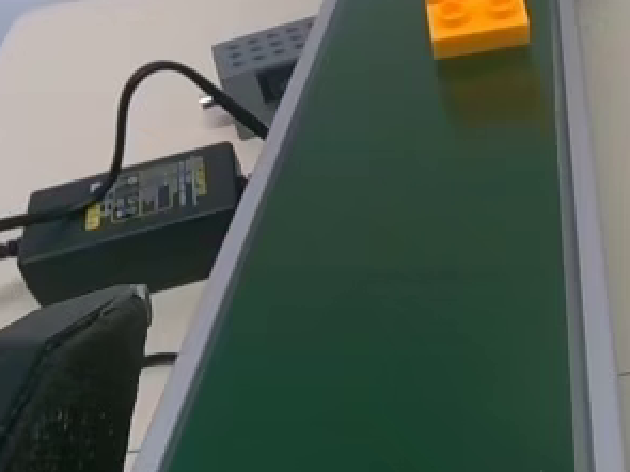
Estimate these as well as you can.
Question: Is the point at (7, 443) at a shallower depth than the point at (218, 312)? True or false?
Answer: True

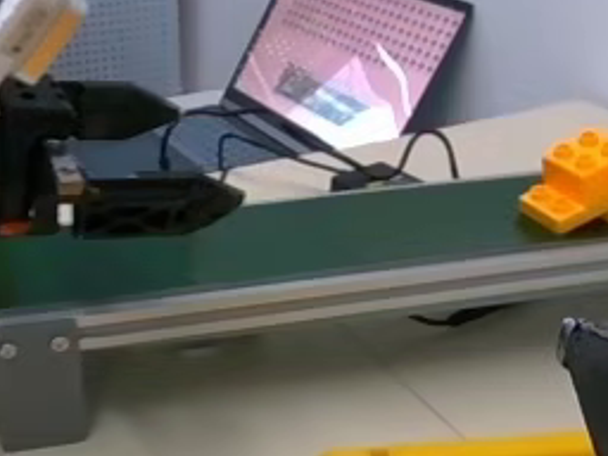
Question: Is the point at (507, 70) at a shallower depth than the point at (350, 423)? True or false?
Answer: False

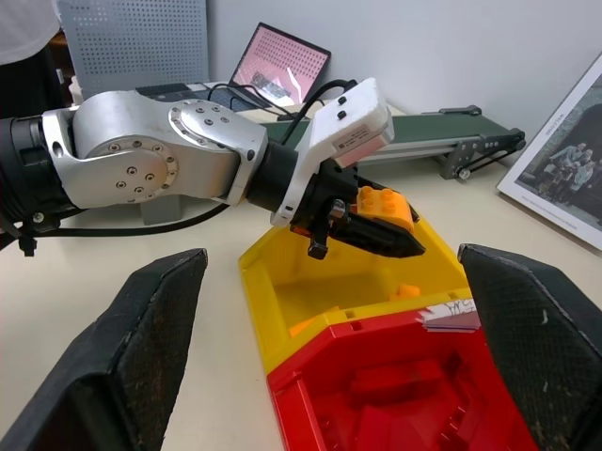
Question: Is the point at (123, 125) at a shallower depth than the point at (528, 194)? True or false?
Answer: True

